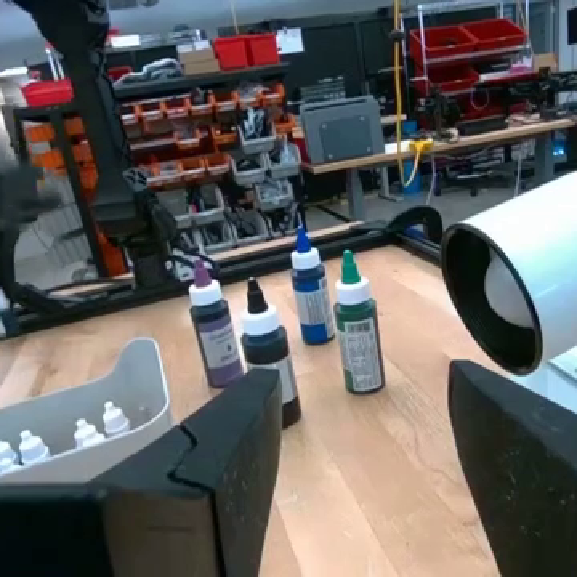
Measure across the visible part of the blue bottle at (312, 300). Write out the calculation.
Real span: about 11.9 cm
Edges: (300, 228), (320, 343)
Span in the image = sqrt((320 - 300)^2 + (343 - 228)^2) = 117 px
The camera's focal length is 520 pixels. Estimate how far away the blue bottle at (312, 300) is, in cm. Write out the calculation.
Distance from the camera = focal length * real span / span in the image = 520 * 11.9 / 117 = 52.9 cm
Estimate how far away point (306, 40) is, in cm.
348.0
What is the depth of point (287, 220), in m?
2.562
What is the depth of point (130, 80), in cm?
218.1
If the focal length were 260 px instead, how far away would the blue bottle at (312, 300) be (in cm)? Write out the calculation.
Distance from the camera = focal length * real span / span in the image = 260 * 11.9 / 117 = 26.4 cm
